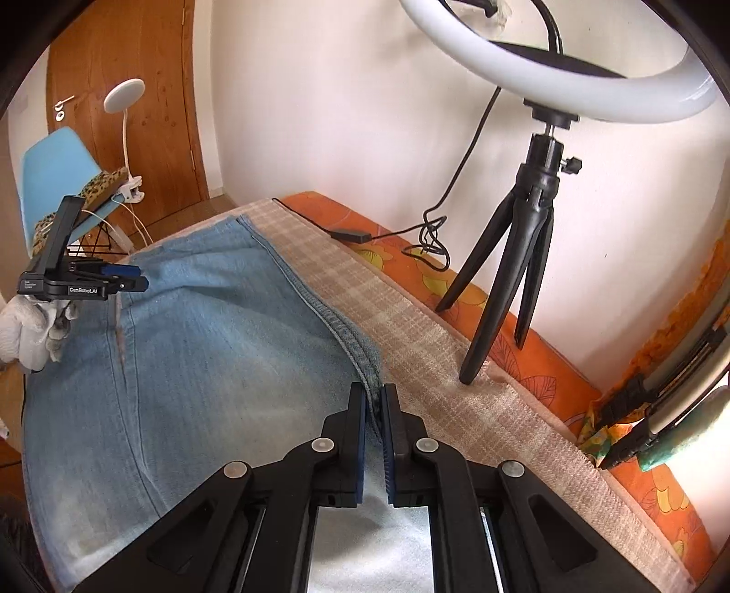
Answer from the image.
**Question:** At what distance from the camera does point 273,361 appear, in inches? Leave out the unit.
**Answer:** 7.5

**Question:** I need to know: is the orange flowered mattress at pixel 539,351 nearer the camera than point 302,354 is?
**Answer:** No

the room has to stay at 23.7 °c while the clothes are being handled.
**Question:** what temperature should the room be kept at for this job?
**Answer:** 23.7 °c

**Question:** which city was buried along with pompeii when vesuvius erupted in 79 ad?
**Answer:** herculaneum was buried in the same eruption.

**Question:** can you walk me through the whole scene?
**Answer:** a blue denim garment is spread over a plaid cloth, with black gripper jaws holding its edge and a second gripper over on the left. a ring light on a black tripod stands by the white wall, on an orange patterned fabric. a light blue chair and a wooden door are in the back.

**Question:** For this image, is the camera closer to the pants at pixel 205,342 or not, when compared with the black tripod at pixel 516,274?
**Answer:** No

**Question:** Guess how far point 214,296 is from the lens. Use inches. Leave out the unit.
**Answer:** 9.4

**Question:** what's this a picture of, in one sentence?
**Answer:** it shows two black grippers working with a piece of blue denim clothing laid out on a plaid cloth in a room.

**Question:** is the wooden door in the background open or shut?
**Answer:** the wooden door looks shut.

